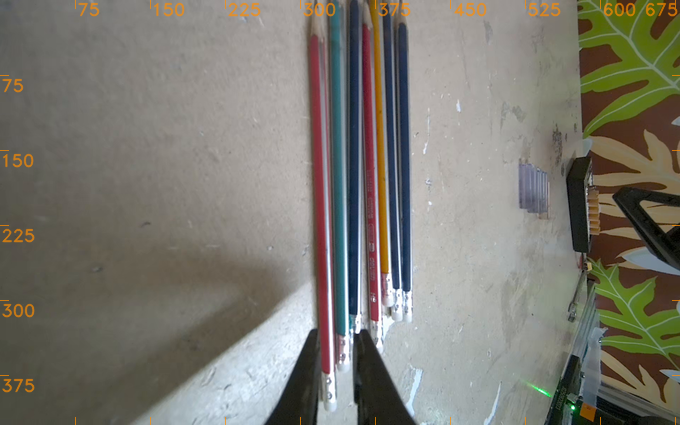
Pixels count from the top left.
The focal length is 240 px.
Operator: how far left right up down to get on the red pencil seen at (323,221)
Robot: To line the gripper up with the red pencil seen at (323,221), it should move 0.3 inches to the left and 1.2 inches up.
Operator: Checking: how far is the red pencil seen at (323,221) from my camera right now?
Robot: From the viewpoint of this photo, the red pencil seen at (323,221) is 4.6 inches away.
